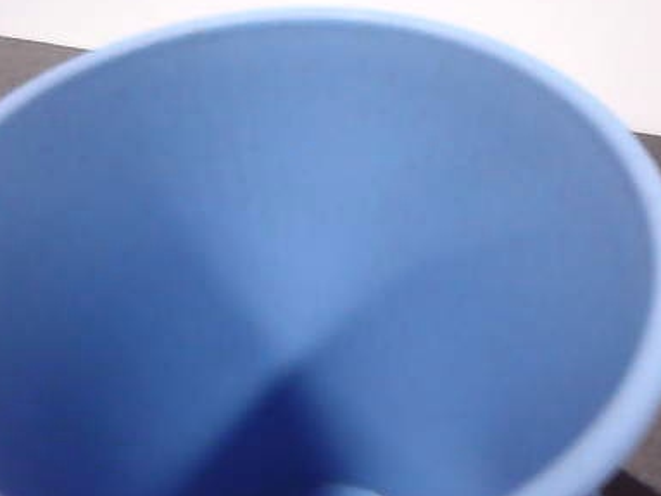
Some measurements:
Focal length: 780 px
blue cup (x, y) = 289,315
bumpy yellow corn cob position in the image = no bumpy yellow corn cob in this image
depth at the spot at 290,372 (inches) = 5.6
